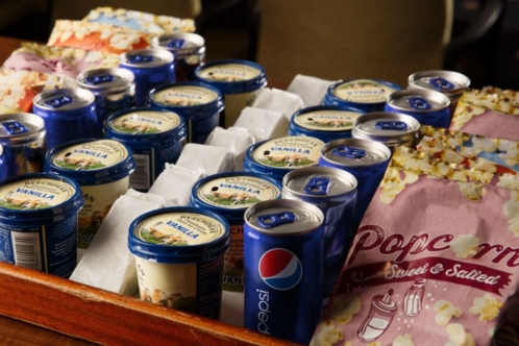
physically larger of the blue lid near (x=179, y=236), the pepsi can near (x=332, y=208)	pepsi can
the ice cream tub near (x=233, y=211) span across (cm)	6.4
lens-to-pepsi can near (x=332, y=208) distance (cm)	80.8
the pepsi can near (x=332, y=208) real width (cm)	5.0
